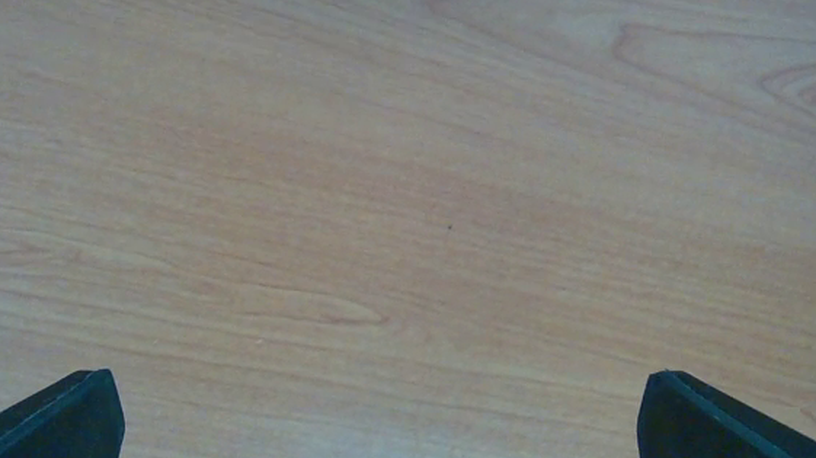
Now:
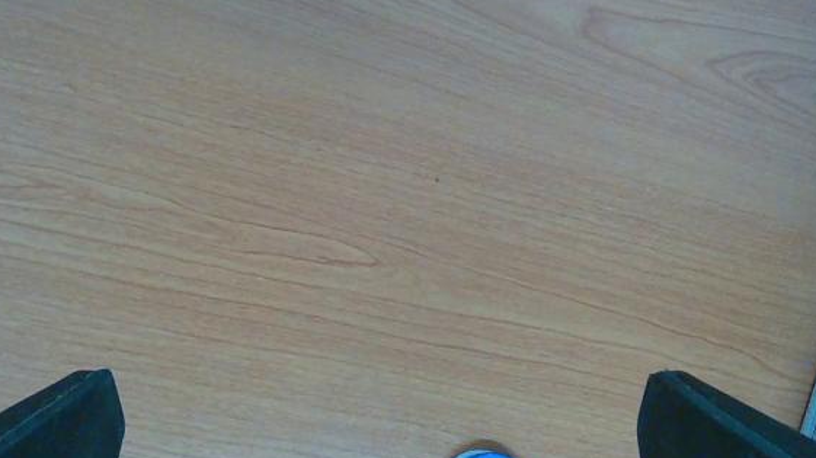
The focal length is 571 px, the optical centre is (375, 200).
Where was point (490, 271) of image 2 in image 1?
[509, 325]
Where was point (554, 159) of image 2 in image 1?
[580, 198]
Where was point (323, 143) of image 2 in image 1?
[325, 191]
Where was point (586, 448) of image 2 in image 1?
out of view
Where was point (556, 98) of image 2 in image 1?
[582, 129]
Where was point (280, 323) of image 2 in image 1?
[282, 388]
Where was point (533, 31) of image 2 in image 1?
[557, 54]
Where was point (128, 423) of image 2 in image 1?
out of view
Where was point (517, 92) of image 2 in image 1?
[538, 124]
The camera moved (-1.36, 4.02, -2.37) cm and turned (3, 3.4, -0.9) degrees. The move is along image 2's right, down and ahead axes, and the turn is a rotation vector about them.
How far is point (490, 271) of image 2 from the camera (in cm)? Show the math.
Match in image 1: (509, 325)
Lens distortion: small
Without the rotation = (509, 325) rotated by (-3, -3.4, 0.9) degrees = (473, 357)
Disparity in y = 357 - 271 = 86 px
Pixels from centre = 357 - 200 = 157 px
Depth = (focal length * move down - pixels from centre * move ahead) / disparity = (571 * 4.02 - 157 * (-2.37)) / 86 = (2295.42 - (-372.09)) / 86 = 2667.51 / 86 = 31.0 cm
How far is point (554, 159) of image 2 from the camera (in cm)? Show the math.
Match in image 1: (580, 198)
Lens distortion: small
Without the rotation = (580, 198) rotated by (-3, -3.4, 0.9) degrees = (543, 231)
Disparity in y = 231 - 159 = 72 px
Pixels from centre = 231 - 200 = 31 px
Depth = (focal length * move down - pixels from centre * move ahead) / disparity = (571 * 4.02 - 31 * (-2.37)) / 72 = (2295.42 - (-73.47)) / 72 = 2368.89 / 72 = 32.9 cm
